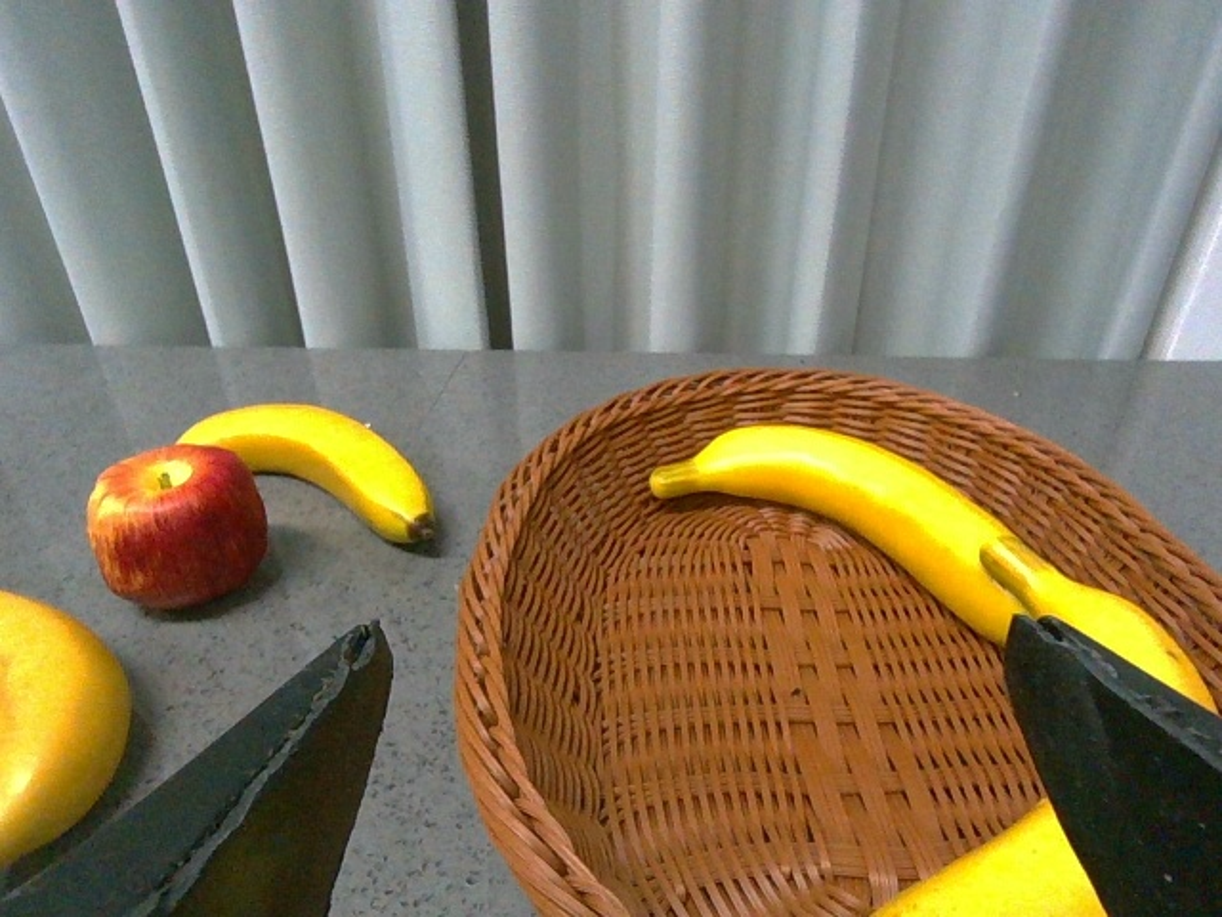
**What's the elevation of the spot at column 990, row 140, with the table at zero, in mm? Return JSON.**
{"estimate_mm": 164}

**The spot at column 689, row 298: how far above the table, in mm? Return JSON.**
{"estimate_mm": 41}

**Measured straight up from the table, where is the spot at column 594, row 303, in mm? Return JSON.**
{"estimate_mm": 31}

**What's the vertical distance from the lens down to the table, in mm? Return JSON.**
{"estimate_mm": 227}

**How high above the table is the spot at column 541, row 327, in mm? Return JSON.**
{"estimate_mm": 17}

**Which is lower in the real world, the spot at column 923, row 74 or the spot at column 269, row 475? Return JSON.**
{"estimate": "spot at column 269, row 475"}

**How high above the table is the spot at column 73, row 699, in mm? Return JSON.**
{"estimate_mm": 40}

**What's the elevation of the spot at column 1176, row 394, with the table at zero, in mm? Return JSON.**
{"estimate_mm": 0}

